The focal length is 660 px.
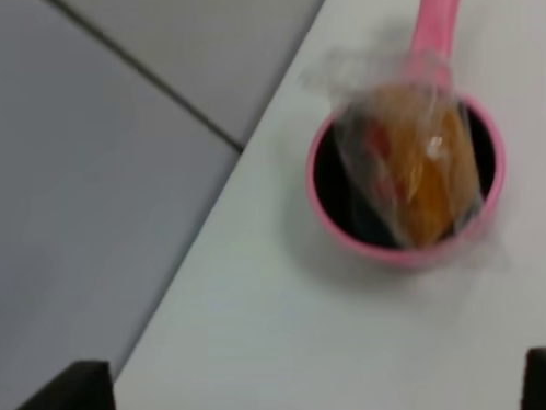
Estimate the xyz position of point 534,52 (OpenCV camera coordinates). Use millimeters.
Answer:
(132, -77, 338)

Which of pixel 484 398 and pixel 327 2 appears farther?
pixel 327 2

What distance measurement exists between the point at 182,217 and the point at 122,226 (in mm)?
43

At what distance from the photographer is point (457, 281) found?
0.310 metres

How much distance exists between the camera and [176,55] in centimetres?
33.0

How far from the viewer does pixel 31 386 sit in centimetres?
34.5

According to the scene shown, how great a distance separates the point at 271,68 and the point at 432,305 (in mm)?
173

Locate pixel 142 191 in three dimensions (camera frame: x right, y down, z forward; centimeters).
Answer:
(-6.9, -0.7, 35.1)

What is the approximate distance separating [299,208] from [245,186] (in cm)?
3.2

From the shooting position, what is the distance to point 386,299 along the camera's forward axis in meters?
0.318

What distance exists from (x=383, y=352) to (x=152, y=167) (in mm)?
151

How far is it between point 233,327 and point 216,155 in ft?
0.346

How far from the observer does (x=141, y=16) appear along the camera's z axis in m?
0.302

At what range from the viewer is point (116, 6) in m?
0.288

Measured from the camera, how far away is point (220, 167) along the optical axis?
1.286 ft

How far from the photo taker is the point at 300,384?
12.55 inches

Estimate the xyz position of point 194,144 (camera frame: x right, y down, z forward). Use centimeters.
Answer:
(-4.3, -3.3, 36.7)

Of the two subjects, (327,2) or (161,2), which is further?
(327,2)

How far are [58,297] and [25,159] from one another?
8.2 cm

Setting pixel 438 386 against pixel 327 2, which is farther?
pixel 327 2

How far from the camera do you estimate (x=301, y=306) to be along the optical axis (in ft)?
1.070
